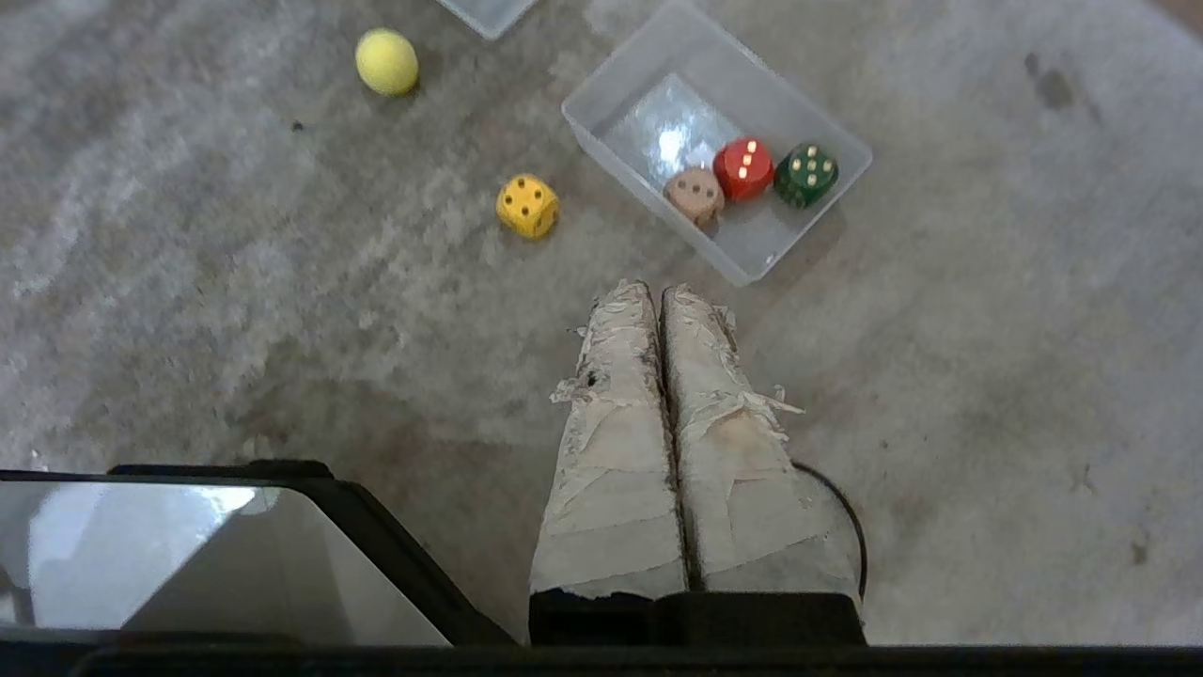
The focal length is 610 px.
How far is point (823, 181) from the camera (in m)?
0.608
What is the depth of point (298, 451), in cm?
64.3
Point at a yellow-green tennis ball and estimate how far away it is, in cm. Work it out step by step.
Position in the image: (386, 57)
Edges: (356, 62), (417, 62)
Size in pixels = 417 − 356 = 61 px
Real size ≈ 6.5 cm
Depth = focal length × real size ÷ size in pixels = 610 × 6.5 ÷ 61 = 65.0 cm
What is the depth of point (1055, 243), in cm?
64.0
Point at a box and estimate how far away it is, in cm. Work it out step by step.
Position in the image: (682, 92)
Edges: (615, 50), (811, 225)
Size in pixels = √((811 − 615)² + (225 − 50)²) = 263 px
Real size ≈ 27.8 cm
Depth = focal length × real size ÷ size in pixels = 610 × 27.8 ÷ 263 = 64.5 cm
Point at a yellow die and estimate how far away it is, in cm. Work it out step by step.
Position in the image: (528, 203)
Edges: (503, 187), (553, 224)
Size in pixels = √((553 − 503)² + (224 − 187)²) = 62 px
Real size ≈ 6.3 cm
Depth = focal length × real size ÷ size in pixels = 610 × 6.3 ÷ 62 = 62.0 cm
